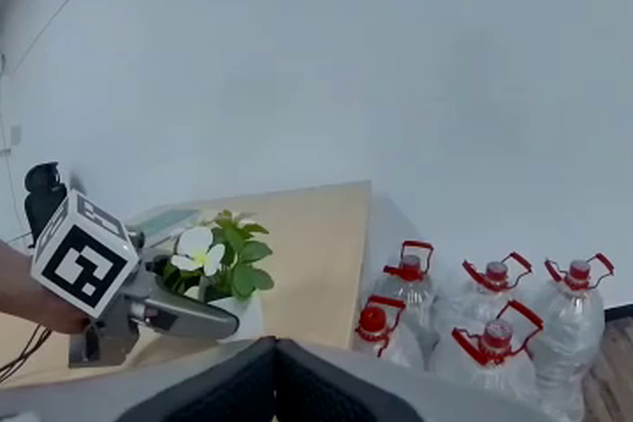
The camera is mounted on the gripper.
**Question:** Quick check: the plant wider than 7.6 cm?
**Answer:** Yep.

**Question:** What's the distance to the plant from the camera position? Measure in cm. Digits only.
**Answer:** 24.5

